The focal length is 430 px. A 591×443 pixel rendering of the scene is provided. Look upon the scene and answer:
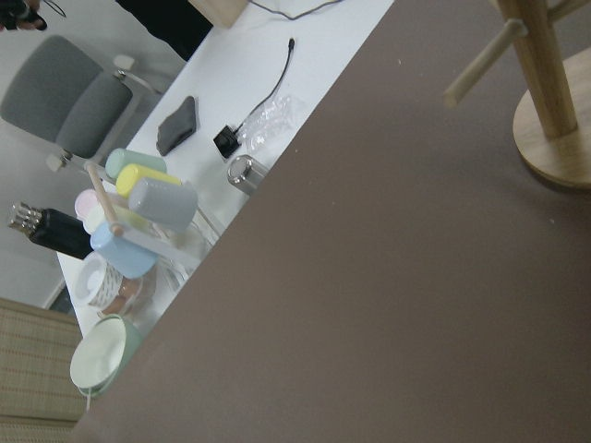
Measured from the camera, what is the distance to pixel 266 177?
21.98 inches

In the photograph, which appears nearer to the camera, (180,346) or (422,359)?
(422,359)

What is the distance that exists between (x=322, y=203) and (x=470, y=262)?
0.178 metres

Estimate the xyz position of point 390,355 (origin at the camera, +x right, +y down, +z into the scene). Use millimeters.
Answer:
(79, 111, 361)

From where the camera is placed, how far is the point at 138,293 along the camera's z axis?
76.4cm

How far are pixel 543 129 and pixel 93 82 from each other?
6.937ft

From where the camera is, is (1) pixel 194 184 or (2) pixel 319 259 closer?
(2) pixel 319 259

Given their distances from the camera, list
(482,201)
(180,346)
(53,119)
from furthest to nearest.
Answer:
(53,119) > (180,346) > (482,201)

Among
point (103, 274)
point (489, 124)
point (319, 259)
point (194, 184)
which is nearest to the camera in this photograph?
point (489, 124)

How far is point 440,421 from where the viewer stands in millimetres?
317

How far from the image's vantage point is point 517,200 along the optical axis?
13.82 inches

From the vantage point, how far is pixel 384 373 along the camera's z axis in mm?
357

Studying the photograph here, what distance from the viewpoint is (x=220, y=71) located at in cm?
100.2

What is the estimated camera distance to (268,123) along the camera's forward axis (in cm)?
79.1

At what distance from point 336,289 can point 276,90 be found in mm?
520

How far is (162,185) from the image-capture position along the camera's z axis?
2.123ft

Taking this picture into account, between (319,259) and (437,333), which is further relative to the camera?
(319,259)

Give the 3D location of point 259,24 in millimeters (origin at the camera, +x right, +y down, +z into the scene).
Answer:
(-85, -457, 982)

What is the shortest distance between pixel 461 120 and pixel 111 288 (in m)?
0.603

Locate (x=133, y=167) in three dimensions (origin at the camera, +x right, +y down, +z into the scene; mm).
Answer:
(-263, -91, 694)

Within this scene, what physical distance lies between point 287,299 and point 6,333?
1.467 metres

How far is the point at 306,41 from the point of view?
0.835 m

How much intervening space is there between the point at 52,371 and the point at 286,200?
4.787 feet
